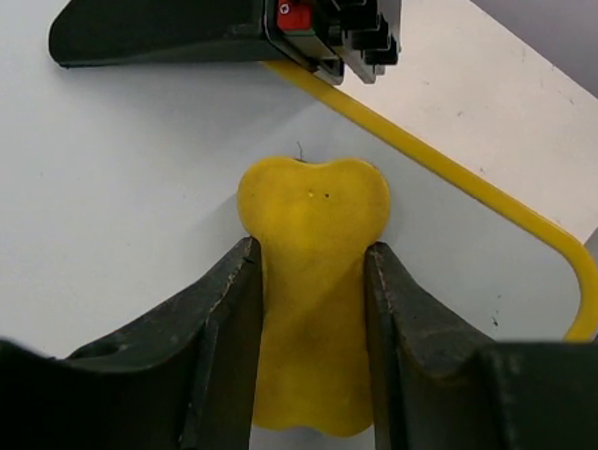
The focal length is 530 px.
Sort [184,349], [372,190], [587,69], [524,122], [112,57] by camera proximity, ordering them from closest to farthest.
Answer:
[184,349], [372,190], [112,57], [524,122], [587,69]

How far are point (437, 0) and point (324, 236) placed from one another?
425mm

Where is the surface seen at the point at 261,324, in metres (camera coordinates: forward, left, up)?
(0.144, 0.010, -0.026)

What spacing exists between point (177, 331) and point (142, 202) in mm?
82

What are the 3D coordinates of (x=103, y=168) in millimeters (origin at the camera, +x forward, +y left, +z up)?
(163, 58, 17)

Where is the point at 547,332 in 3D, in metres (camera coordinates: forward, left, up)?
(0.144, -0.069, -0.030)

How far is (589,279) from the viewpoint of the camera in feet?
0.471

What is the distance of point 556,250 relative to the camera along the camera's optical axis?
0.145m

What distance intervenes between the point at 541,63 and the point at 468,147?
0.163m

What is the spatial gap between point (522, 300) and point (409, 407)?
90 mm

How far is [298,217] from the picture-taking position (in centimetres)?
13.7

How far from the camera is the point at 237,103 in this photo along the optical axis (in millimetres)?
155

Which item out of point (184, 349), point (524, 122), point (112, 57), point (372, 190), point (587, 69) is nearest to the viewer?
point (184, 349)

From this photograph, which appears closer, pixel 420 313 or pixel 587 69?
pixel 420 313

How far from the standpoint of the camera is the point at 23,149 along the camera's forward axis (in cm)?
16.7

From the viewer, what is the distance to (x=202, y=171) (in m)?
0.158

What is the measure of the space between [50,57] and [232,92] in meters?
0.060

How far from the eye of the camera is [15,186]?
168mm

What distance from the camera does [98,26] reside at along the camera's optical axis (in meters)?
0.155

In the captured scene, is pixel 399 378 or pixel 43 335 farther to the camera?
pixel 43 335

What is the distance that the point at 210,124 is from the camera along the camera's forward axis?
15.7 cm

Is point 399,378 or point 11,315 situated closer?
point 399,378
